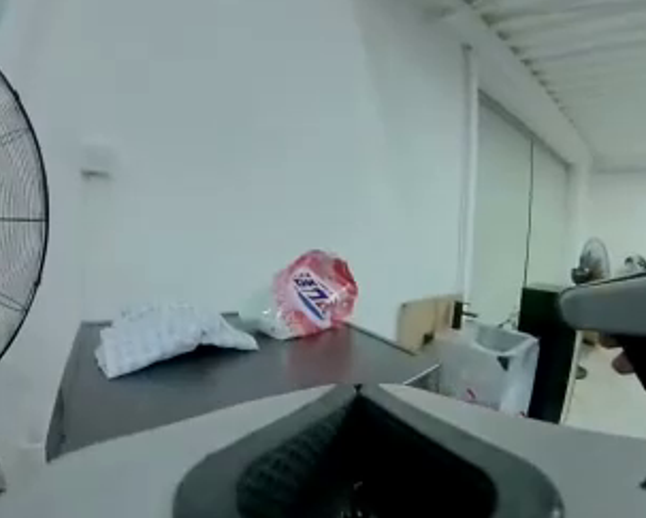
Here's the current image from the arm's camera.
<question>Camera-to-surface at (x=297, y=278) range? I need it in cm.</question>
<answer>72.7 centimeters.</answer>
<question>Camera-to-surface at (x=384, y=180) range? I need it in cm.</question>
<answer>152.8 centimeters.</answer>
<question>Camera-to-surface at (x=288, y=33) range? I need it in cm.</question>
<answer>112.0 centimeters.</answer>
<question>Camera-to-surface at (x=227, y=118) range? I need it in cm.</question>
<answer>104.6 centimeters.</answer>
<question>Camera-to-surface at (x=551, y=165) range? I need it in cm.</question>
<answer>361.3 centimeters.</answer>
<question>Camera-to-surface at (x=118, y=177) range? I need it in cm.</question>
<answer>87.7 centimeters.</answer>
